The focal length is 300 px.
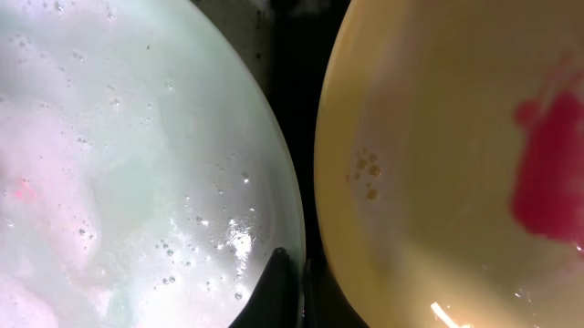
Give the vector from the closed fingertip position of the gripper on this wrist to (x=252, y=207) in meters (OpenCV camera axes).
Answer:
(-0.012, -0.020, 0.001)

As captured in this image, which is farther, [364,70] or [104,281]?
[104,281]

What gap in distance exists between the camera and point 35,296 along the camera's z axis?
122mm

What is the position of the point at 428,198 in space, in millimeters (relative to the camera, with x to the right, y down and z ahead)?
(41, 10, 86)

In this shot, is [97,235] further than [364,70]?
Yes

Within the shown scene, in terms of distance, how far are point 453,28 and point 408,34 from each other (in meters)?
0.012

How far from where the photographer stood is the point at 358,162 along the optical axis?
3.37 inches

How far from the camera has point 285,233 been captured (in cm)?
9.4

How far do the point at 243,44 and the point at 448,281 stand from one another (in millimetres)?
96

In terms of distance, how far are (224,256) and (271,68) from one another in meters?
0.064

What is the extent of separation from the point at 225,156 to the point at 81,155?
0.055 meters

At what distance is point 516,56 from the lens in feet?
0.256

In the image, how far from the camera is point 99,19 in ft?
0.307

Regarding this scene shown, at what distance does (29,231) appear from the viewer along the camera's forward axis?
0.117 metres

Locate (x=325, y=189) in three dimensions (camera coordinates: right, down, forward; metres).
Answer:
(0.010, 0.008, 0.086)

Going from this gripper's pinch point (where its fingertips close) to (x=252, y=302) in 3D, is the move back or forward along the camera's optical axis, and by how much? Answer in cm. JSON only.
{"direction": "back", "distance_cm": 3.3}

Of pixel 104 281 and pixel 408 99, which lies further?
pixel 104 281

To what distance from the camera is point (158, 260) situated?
0.106 m

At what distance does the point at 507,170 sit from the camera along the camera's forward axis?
8.2 centimetres

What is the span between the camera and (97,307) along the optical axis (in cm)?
11.7

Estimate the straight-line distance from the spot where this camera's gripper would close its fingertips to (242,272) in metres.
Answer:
0.017

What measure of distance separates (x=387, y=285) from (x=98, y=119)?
109 millimetres

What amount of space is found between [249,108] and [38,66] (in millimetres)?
77

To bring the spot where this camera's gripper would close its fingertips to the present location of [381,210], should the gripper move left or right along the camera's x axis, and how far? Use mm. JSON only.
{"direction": "right", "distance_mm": 28}

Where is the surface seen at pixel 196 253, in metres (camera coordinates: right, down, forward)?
(-0.032, 0.032, 0.102)
